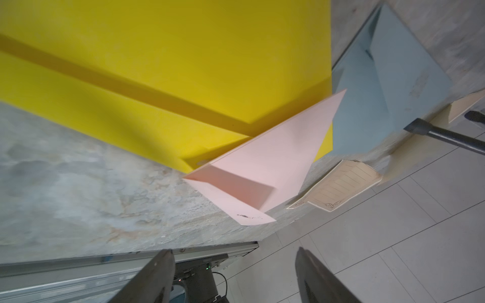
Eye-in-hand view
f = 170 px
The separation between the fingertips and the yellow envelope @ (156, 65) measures 0.093 m.
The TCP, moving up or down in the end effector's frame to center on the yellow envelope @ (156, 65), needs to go 0.089 m up.
